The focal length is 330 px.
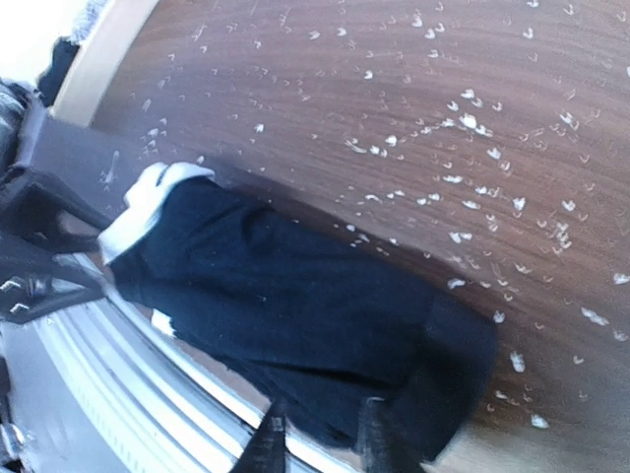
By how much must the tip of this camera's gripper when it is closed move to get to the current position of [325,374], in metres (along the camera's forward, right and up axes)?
(0.048, 0.001, -0.008)

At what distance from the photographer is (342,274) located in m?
0.146

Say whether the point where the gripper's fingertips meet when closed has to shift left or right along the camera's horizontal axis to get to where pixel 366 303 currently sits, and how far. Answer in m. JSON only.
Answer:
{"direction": "right", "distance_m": 0.019}

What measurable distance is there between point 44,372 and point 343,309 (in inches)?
17.52

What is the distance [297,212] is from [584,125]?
0.154 meters

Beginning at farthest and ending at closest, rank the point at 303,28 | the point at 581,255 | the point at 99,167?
1. the point at 99,167
2. the point at 303,28
3. the point at 581,255

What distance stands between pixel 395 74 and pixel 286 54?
0.249ft

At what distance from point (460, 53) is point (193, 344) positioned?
0.222 m

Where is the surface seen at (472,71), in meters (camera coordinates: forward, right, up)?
(0.144, 0.077, 0.082)

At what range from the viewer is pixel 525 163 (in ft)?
0.427

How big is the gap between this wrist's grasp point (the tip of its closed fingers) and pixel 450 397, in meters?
0.061

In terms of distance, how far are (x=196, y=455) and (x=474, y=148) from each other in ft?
0.853

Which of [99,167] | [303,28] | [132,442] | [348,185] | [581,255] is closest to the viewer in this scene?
[581,255]

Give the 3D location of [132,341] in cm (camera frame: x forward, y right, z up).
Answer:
(23.0, -15.0, -8.6)

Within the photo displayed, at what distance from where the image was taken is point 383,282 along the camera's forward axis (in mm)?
141

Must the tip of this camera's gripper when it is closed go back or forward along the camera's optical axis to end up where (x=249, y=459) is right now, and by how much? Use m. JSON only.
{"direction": "back", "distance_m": 0.031}

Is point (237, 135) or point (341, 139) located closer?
point (341, 139)

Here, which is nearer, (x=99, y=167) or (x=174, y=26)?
(x=174, y=26)

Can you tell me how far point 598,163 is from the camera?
0.374 ft

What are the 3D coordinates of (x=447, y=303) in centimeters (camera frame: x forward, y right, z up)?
(13.2, 5.4, -2.9)

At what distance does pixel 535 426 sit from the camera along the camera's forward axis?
0.113 metres

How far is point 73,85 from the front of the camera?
0.271 metres

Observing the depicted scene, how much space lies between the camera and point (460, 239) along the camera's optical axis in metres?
0.140

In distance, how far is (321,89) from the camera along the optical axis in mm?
180

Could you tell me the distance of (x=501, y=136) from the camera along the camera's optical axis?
136 mm

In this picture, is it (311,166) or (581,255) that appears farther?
(311,166)

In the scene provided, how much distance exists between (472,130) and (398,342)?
0.103 metres
